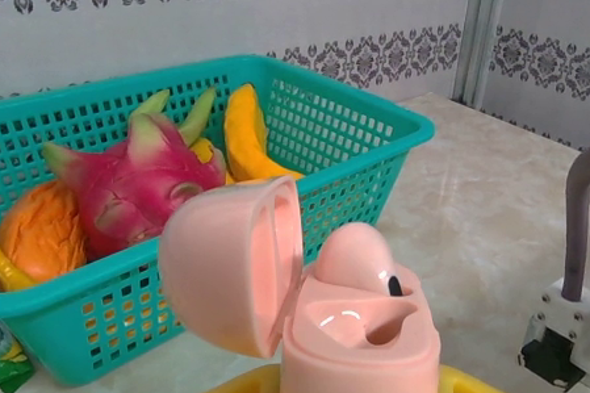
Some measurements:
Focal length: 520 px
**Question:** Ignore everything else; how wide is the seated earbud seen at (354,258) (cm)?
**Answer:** 1.2 centimetres

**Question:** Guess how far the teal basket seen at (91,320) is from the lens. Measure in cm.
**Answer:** 28.0 centimetres

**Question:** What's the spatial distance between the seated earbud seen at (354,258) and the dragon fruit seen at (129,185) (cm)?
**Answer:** 30.2 centimetres

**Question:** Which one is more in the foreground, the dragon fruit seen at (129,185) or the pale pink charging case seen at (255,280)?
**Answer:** the pale pink charging case

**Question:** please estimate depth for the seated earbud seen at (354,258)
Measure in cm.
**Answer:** 8.4 centimetres

